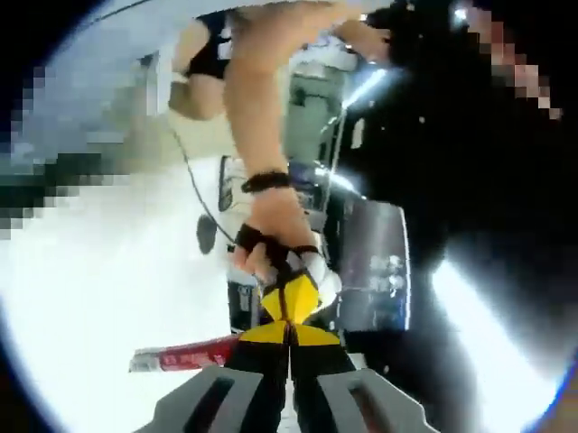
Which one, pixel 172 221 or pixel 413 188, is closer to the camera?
pixel 172 221

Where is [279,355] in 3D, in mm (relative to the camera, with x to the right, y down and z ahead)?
(-5, 53, 71)

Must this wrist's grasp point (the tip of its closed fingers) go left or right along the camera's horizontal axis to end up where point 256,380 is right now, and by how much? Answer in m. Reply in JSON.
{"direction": "left", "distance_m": 0.023}

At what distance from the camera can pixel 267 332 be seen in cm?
9.4

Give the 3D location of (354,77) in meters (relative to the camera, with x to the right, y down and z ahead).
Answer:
(1.668, -4.082, 3.497)

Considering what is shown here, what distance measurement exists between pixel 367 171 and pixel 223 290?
12.990 feet

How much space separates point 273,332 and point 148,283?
0.271 meters

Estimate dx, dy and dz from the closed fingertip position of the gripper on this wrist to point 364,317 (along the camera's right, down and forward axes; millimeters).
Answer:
(265, 256, 501)

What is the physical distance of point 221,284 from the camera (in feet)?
2.207

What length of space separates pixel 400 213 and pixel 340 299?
54.4cm

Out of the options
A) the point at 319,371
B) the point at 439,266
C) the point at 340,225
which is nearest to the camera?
the point at 319,371

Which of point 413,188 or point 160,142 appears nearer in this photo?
point 160,142

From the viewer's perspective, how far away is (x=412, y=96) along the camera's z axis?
6.701 feet

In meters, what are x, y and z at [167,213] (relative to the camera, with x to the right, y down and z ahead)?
(-0.213, -0.036, 0.282)

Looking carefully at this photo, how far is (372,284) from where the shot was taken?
0.686m

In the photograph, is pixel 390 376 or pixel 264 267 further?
pixel 390 376

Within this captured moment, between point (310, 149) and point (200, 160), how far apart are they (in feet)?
15.653

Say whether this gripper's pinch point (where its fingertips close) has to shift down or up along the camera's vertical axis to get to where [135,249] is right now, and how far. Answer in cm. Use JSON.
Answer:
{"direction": "up", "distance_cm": 3.3}

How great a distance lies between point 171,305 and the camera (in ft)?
1.054

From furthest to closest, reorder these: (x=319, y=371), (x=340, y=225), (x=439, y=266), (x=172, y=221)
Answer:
(x=439, y=266) → (x=340, y=225) → (x=172, y=221) → (x=319, y=371)

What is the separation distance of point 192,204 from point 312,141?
4.837 m

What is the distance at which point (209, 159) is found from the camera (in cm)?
39.9

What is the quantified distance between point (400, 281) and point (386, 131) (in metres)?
3.504

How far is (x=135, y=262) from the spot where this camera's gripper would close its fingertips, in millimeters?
252

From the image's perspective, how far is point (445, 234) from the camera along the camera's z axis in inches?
61.74

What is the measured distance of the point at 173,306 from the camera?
332 mm

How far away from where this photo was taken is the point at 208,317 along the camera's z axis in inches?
21.93
